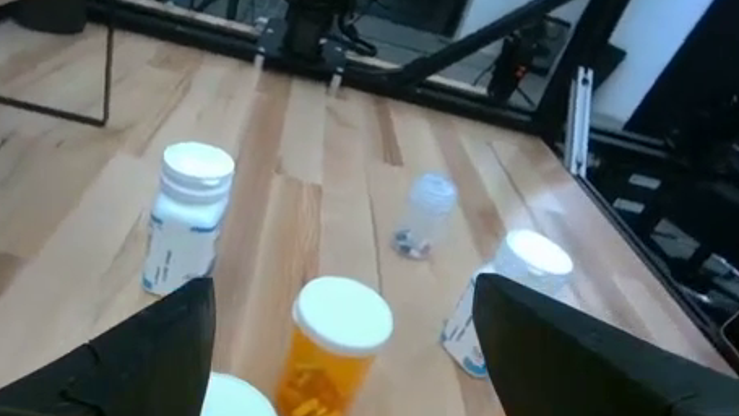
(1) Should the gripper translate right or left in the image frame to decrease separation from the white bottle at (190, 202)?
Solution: Left.
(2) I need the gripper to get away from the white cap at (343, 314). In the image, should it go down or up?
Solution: Up.
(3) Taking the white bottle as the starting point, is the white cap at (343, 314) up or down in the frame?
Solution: Down.
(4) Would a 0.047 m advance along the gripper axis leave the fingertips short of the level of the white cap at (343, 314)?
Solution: Yep.
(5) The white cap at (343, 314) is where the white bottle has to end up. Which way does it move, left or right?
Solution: Right.
